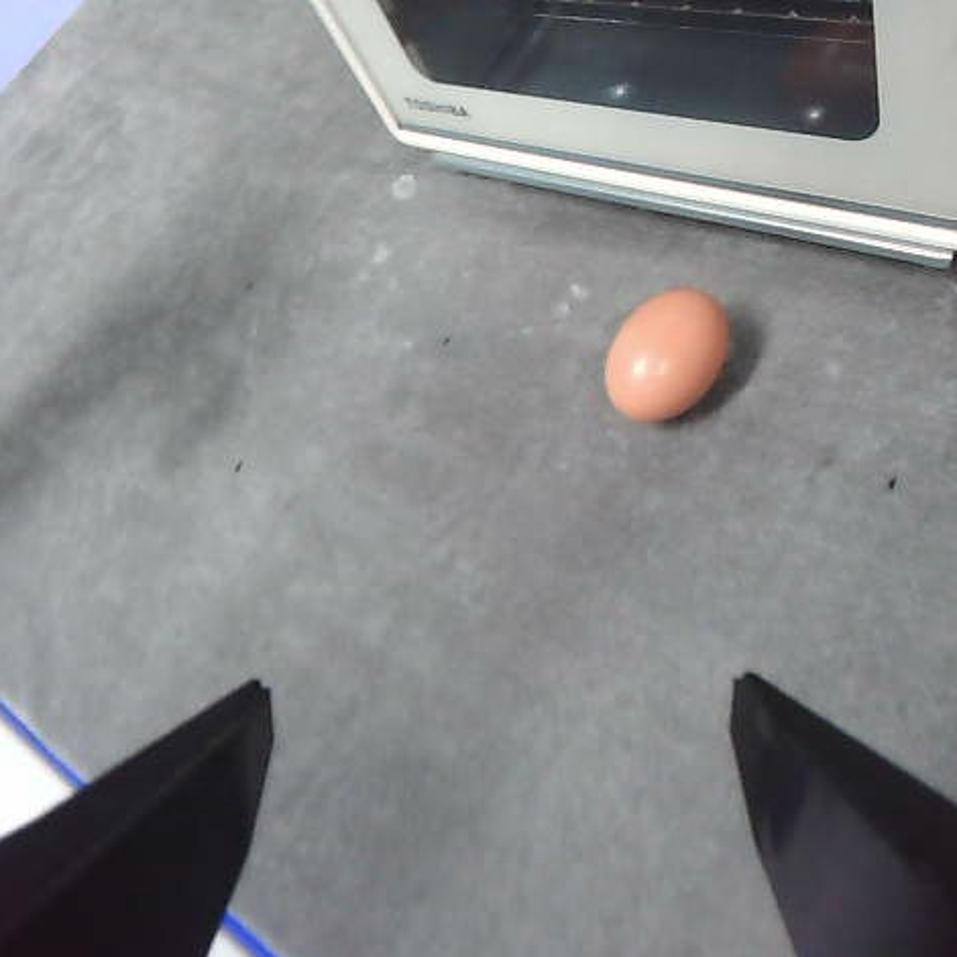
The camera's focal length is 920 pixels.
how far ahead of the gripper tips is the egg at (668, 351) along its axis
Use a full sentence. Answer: For the fingertips to be even with the egg at (668, 351), the arm must advance 0.245 m.
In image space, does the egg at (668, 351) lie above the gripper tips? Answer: Yes.
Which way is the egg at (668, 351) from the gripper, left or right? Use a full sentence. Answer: The lateral correction needed for the egg at (668, 351) is to the right.
